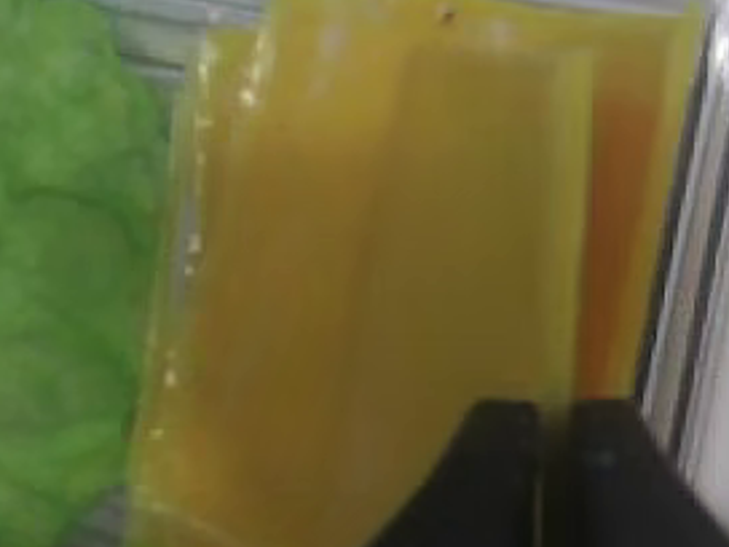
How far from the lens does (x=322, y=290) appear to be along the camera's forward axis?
17.6cm

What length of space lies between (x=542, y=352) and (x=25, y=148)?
0.341 feet

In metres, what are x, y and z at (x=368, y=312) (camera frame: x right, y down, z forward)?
(0.001, 0.005, 0.170)

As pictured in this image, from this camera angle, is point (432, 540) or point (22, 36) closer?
point (432, 540)

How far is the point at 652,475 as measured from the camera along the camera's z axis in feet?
0.324

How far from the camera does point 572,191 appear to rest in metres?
0.147

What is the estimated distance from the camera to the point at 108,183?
214 millimetres

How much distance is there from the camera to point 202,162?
0.198 metres

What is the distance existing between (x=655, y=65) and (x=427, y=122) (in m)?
0.032

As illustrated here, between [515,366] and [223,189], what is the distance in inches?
2.29

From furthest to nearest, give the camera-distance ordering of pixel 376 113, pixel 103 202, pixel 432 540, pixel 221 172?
1. pixel 103 202
2. pixel 221 172
3. pixel 376 113
4. pixel 432 540

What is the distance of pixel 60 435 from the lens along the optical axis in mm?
220

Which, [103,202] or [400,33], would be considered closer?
[400,33]

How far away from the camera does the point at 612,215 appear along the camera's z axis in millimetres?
147

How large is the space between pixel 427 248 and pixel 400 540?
0.249ft

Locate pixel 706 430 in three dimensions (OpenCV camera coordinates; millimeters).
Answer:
(53, 25, 200)

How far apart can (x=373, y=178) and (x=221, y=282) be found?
3.1cm

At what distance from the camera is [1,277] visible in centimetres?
22.1

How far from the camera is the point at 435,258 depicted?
0.532ft

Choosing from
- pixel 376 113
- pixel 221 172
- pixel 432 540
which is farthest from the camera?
pixel 221 172

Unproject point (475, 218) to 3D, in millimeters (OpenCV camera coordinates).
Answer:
(13, -7, 157)

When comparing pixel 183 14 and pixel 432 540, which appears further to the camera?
pixel 183 14
